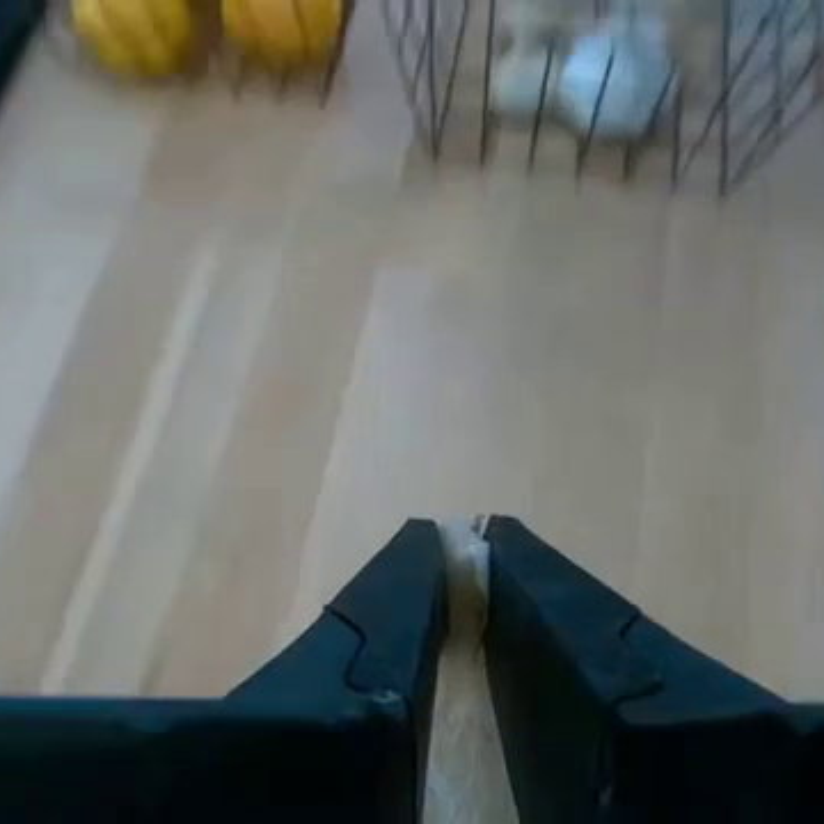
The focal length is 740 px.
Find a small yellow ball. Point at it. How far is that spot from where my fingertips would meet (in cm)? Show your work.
Where the fingertips would meet: at (466, 548), depth ≈ 11.0 cm
Small yellow ball: at (129, 46), depth ≈ 40.6 cm
Ahead = object depth - fingertip depth = 40.6 - 11.0 = 29.6 cm
Right of the fingertips ≈ -15.8 cm
Down from the fingertips ≈ -22.4 cm
Total distance = √(ahead² + right² + down²) = √(29.6² + (-15.8)² + (-22.4)²) = 40.3 cm
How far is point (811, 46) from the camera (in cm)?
41.2
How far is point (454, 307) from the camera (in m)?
0.360
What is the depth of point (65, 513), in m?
0.330
